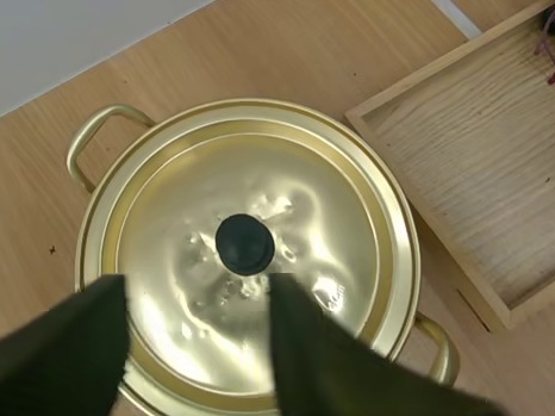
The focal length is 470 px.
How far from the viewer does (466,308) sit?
29.7 cm

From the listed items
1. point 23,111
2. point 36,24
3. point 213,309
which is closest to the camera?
point 213,309

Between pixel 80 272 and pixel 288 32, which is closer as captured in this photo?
pixel 80 272

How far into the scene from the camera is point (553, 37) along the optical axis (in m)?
0.337

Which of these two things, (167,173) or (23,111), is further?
(23,111)

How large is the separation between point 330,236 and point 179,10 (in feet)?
0.747

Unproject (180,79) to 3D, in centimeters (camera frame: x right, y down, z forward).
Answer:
(-7.4, -9.8, 34.1)

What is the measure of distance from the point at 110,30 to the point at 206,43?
7.2 centimetres

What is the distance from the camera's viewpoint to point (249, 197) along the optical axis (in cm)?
24.0

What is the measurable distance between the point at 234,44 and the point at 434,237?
20.2 centimetres

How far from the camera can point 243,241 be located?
20.7 centimetres

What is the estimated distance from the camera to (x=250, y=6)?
0.358 meters

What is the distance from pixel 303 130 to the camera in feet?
0.821

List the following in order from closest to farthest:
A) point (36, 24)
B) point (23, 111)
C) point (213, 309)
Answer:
1. point (213, 309)
2. point (36, 24)
3. point (23, 111)

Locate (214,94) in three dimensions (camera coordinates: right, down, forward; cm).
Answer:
(-4.6, -8.4, 33.7)

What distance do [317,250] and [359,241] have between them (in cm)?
2.2

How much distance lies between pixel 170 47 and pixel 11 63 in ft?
0.376

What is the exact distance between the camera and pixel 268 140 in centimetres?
25.4

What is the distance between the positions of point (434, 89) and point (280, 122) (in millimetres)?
136

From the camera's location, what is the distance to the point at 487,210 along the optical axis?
0.997ft

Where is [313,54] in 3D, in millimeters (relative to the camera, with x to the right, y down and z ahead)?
(27, -116, 345)

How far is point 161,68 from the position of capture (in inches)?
13.53

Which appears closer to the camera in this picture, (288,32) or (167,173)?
(167,173)
